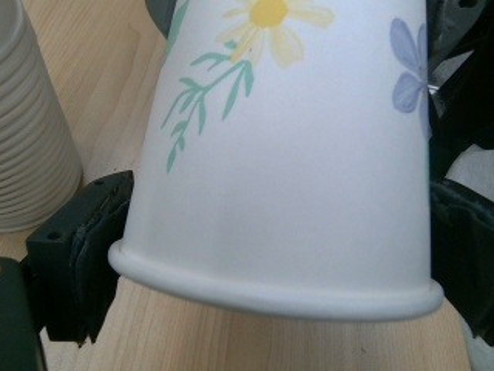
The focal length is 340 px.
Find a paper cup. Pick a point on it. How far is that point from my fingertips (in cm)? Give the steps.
Where the fingertips would meet: pixel (264, 191), depth ≈ 11.2 cm
Paper cup: pixel (278, 224), depth ≈ 5.2 cm
Forward = object depth - fingertip depth = 5.2 - 11.2 = -6.0 cm
Right of the fingertips ≈ -0.3 cm
Down from the fingertips ≈ 0.4 cm
Distance = sqrt(forward^2 + right^2 + down^2) = sqrt((-6.0)^2 + (-0.3)^2 + 0.4^2) = 6.0 cm
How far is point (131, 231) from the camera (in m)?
0.066
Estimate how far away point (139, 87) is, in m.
0.250
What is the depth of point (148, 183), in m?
0.063
